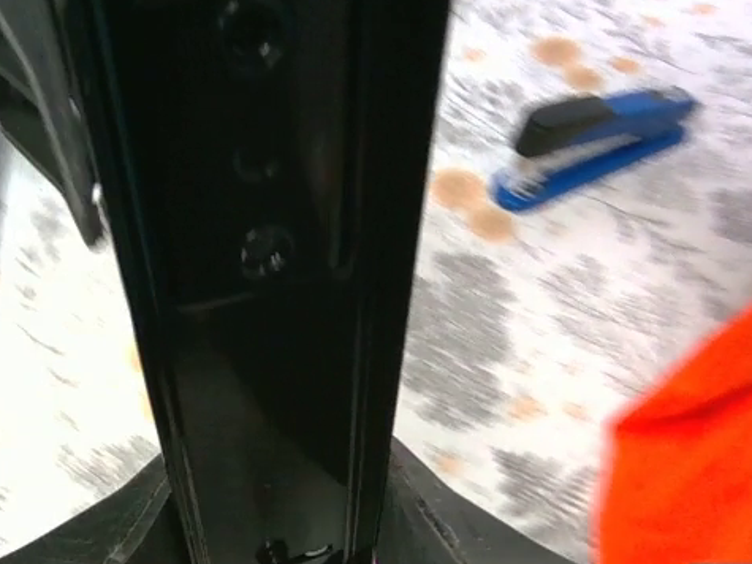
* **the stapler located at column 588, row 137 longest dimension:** 5.3 in
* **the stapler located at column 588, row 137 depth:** 17.2 in
